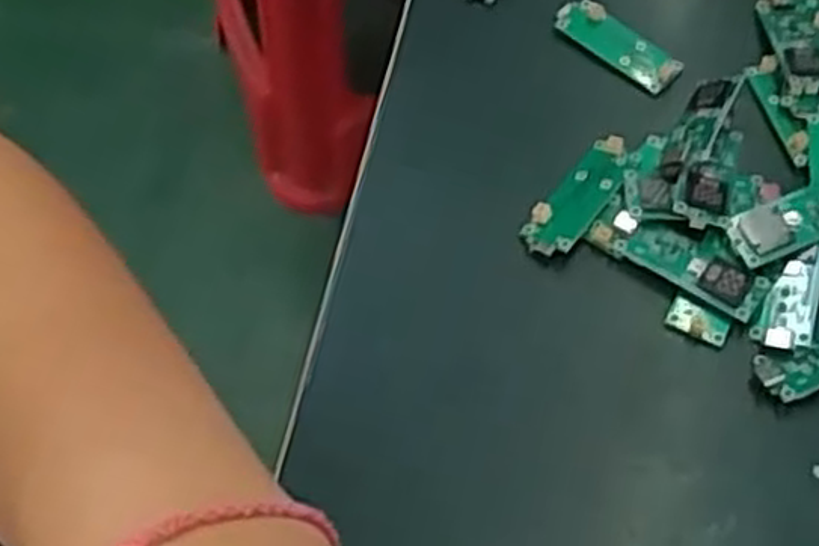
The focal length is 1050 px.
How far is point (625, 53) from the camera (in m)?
0.39
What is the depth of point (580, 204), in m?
0.34
